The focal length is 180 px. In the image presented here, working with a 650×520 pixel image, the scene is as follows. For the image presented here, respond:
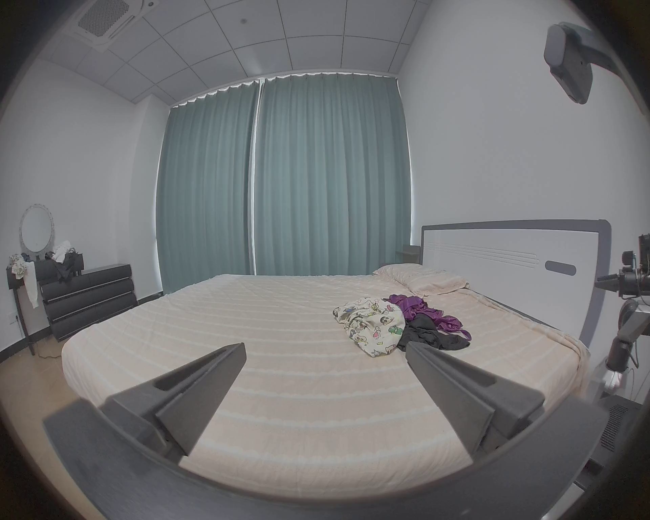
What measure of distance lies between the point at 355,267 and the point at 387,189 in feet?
3.122

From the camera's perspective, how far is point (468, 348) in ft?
1.457

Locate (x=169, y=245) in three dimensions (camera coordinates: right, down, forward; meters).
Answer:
(-2.140, -0.204, 1.927)

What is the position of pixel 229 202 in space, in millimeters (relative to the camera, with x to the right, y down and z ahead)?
(-1106, -674, 1844)

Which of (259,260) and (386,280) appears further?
(259,260)

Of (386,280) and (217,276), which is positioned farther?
(217,276)

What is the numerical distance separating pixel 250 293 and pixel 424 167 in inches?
73.85

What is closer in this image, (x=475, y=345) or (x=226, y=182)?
(x=475, y=345)

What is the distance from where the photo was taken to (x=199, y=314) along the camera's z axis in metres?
0.734

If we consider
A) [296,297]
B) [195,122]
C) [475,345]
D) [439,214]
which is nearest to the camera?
[475,345]

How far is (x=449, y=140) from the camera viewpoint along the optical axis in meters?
1.013

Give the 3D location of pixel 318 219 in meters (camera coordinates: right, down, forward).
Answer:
(-0.063, -0.440, 1.864)

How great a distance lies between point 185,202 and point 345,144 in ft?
6.912

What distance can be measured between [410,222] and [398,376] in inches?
71.52

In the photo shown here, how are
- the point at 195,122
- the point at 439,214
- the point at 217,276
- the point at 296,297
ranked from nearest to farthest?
the point at 296,297 → the point at 439,214 → the point at 217,276 → the point at 195,122

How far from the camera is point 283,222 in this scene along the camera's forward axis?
6.153 feet

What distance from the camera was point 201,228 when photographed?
1892mm

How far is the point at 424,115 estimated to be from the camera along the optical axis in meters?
1.261

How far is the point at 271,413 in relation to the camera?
28.9cm

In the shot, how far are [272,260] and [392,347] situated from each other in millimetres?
1669

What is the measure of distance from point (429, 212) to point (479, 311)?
106.8 centimetres

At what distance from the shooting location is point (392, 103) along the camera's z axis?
1632 millimetres

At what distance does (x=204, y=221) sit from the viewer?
1881 mm
